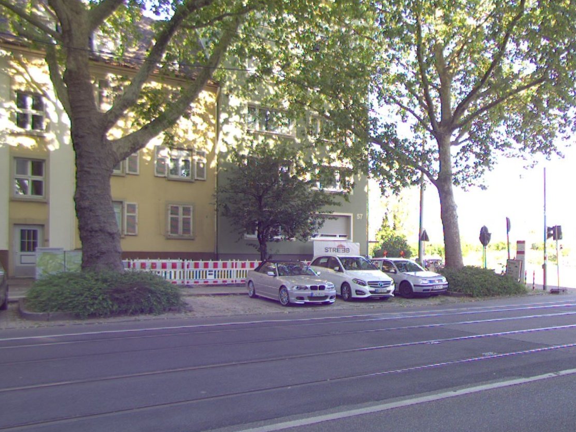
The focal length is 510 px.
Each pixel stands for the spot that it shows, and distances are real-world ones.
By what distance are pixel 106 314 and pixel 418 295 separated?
10651 millimetres

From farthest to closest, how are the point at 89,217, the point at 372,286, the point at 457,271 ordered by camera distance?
1. the point at 457,271
2. the point at 372,286
3. the point at 89,217

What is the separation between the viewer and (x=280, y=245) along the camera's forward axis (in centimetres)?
2988

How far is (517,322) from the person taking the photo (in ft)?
33.3

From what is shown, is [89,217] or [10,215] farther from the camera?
[10,215]

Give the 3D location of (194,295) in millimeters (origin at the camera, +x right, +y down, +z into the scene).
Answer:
(-3081, 2570, 17472)

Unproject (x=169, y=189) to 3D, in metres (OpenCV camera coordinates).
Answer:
(-6.09, -1.29, 27.72)

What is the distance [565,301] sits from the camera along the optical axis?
14.8 m

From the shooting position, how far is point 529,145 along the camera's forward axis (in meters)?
24.9

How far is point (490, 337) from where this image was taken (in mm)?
8230

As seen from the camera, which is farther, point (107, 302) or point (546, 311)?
point (107, 302)

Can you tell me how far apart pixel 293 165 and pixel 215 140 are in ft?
17.3

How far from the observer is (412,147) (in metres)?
20.6

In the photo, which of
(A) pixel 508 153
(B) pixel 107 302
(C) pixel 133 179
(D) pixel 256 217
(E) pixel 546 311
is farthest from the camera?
(A) pixel 508 153

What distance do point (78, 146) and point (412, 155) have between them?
13.0 m

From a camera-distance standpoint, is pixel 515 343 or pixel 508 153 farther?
pixel 508 153

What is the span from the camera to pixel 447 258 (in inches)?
846

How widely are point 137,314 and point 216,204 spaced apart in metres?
15.6

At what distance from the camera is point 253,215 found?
25.2m

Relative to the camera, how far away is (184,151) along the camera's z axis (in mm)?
28550

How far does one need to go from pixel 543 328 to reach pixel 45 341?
876 cm

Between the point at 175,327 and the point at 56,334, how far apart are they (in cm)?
196

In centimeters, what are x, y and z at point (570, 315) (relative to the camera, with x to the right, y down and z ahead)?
(650, 220, 1107)
